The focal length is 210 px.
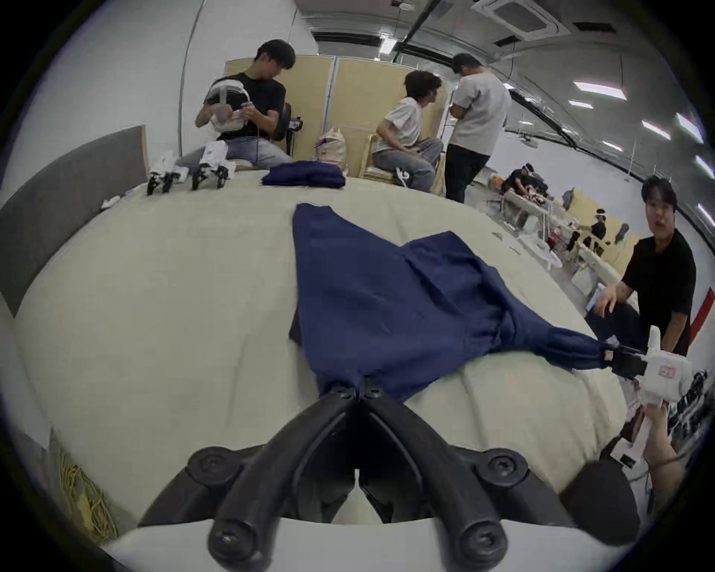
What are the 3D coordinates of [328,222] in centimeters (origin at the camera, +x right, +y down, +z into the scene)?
(-6.4, -14.2, 44.5)

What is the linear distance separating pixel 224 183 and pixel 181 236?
0.42 meters

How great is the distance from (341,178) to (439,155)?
955mm

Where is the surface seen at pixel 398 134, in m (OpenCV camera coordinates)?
(0.287, -1.071, 1.221)

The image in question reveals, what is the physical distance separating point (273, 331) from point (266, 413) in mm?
100

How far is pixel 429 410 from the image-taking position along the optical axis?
0.19 meters

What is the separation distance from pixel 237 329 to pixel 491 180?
798.8 cm

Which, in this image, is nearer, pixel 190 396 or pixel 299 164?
pixel 190 396

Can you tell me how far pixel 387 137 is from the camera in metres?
1.21

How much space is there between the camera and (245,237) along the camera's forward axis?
0.39m

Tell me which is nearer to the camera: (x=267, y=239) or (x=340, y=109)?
(x=267, y=239)

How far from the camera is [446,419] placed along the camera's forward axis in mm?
186

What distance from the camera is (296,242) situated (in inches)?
15.01

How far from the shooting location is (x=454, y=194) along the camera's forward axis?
1400mm

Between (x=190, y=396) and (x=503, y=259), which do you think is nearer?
(x=190, y=396)

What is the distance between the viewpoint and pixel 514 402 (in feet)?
0.59

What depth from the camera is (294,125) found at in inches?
52.83

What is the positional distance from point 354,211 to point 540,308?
0.55m

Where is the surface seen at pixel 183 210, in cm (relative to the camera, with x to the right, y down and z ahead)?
(-52.8, -23.4, 47.3)

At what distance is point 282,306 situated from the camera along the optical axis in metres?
0.27

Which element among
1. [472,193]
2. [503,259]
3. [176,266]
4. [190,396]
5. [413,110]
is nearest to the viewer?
[190,396]

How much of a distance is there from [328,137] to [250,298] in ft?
5.73

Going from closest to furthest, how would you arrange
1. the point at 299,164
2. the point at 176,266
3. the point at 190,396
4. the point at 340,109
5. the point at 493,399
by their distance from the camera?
the point at 190,396
the point at 493,399
the point at 176,266
the point at 299,164
the point at 340,109
